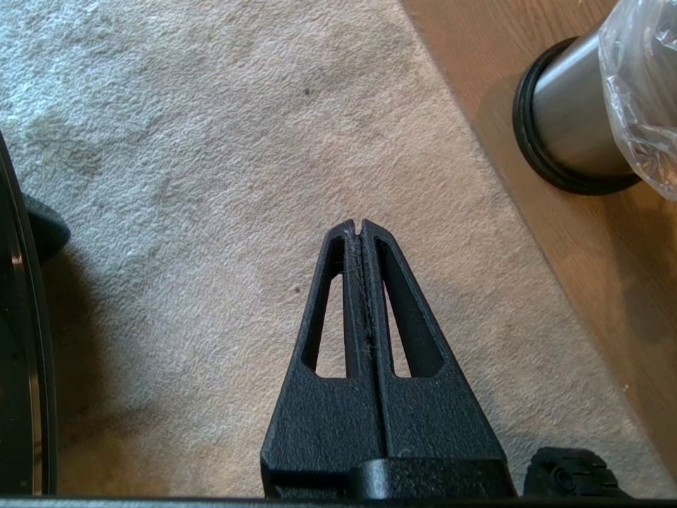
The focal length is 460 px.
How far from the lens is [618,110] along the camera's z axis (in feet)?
1.517

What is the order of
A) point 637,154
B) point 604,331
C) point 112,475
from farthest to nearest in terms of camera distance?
point 604,331 > point 112,475 > point 637,154

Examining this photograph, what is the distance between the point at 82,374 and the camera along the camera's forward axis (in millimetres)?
622

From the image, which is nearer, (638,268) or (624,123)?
(624,123)

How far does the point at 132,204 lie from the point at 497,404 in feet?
1.945

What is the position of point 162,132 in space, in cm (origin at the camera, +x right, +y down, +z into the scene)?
(-25.4, -17.3, 65.2)

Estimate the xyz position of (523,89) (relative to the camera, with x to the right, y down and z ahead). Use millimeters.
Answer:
(267, -237, 680)

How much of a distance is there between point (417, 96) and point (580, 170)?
0.830 ft

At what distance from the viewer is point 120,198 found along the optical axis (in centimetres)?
64.2

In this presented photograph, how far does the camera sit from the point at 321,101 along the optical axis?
67.2 centimetres

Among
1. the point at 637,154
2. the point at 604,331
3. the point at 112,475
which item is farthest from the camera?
the point at 604,331

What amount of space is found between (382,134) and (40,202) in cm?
48.2

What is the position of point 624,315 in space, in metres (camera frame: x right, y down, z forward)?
(0.416, 0.090, 0.684)

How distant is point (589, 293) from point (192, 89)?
647mm

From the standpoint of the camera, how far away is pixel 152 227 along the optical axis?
0.642 metres

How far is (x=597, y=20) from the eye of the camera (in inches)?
28.04

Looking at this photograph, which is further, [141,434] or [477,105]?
[477,105]

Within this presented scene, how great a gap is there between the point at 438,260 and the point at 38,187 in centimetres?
58.1

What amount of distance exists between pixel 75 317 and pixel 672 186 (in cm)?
72.1

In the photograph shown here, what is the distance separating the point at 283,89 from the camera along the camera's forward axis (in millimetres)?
669

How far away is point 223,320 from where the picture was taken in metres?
0.640

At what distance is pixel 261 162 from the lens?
0.659 meters
